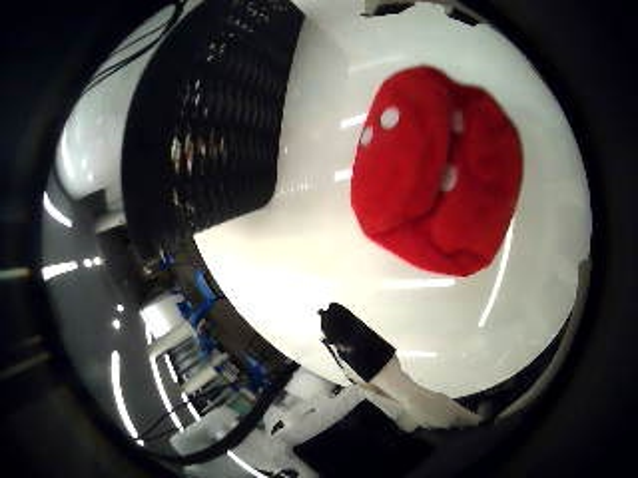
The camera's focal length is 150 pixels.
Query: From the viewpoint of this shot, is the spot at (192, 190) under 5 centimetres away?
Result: No.
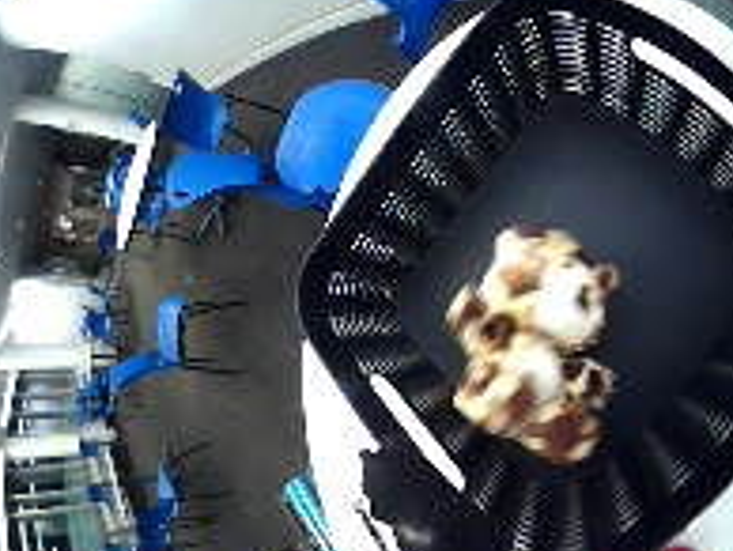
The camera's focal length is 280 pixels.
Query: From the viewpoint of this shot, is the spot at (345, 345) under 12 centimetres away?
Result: No.
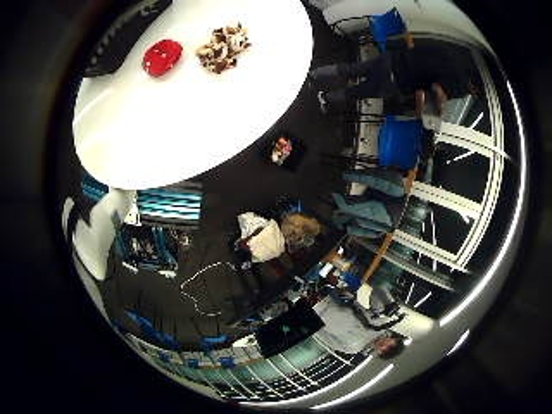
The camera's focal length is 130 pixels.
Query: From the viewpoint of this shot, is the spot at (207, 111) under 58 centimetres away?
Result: Yes.
